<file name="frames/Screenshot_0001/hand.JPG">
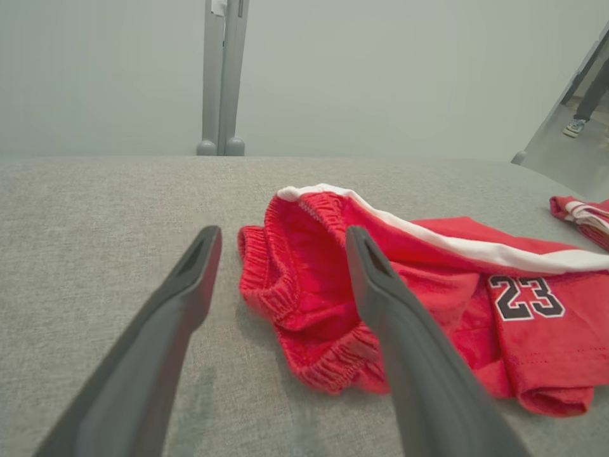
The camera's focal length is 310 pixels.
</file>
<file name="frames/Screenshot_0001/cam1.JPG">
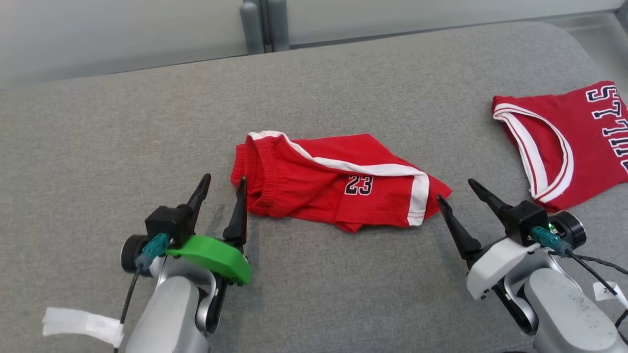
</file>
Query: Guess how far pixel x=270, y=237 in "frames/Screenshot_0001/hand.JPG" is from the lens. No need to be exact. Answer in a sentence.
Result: The camera depth at pixel x=270, y=237 in "frames/Screenshot_0001/hand.JPG" is 17cm.
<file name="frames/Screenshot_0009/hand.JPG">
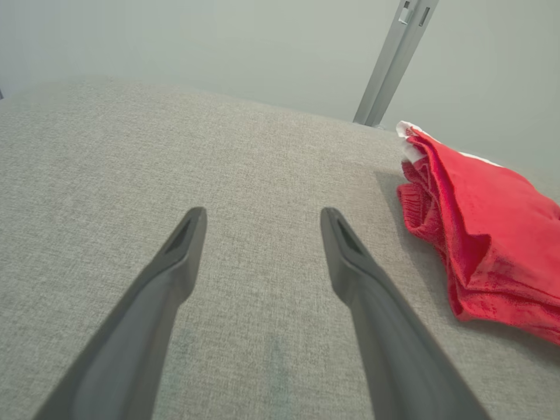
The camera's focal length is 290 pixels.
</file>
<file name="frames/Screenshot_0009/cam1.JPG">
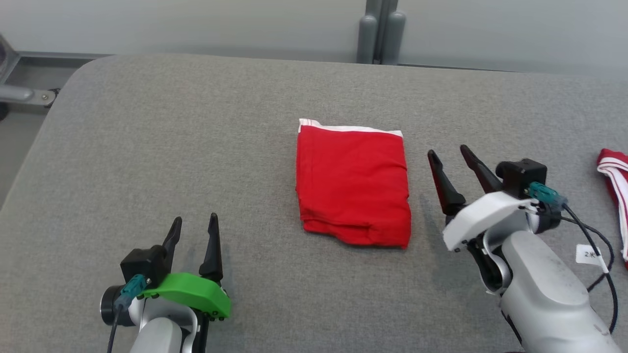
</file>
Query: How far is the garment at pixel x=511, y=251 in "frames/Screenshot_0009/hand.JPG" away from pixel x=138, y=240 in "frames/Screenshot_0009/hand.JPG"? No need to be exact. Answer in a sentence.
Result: The estimated distance from pixel x=138, y=240 in "frames/Screenshot_0009/hand.JPG" to the garment at pixel x=511, y=251 in "frames/Screenshot_0009/hand.JPG" is 22cm.
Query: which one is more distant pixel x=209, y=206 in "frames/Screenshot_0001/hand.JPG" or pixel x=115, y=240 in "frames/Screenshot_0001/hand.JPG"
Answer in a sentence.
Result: Seen from the camera, of pixel x=209, y=206 in "frames/Screenshot_0001/hand.JPG" and pixel x=115, y=240 in "frames/Screenshot_0001/hand.JPG" the further one is pixel x=209, y=206 in "frames/Screenshot_0001/hand.JPG".
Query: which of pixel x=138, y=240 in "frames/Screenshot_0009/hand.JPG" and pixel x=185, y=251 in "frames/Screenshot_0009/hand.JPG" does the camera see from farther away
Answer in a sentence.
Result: Depth comparison of pixel x=138, y=240 in "frames/Screenshot_0009/hand.JPG" and pixel x=185, y=251 in "frames/Screenshot_0009/hand.JPG": the farther is pixel x=138, y=240 in "frames/Screenshot_0009/hand.JPG".
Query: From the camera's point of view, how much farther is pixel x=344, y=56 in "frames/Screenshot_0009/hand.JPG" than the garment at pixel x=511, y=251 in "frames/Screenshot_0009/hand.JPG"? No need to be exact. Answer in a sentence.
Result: The distance from the camera to pixel x=344, y=56 in "frames/Screenshot_0009/hand.JPG" exceeds that to the garment at pixel x=511, y=251 in "frames/Screenshot_0009/hand.JPG" by 45cm.
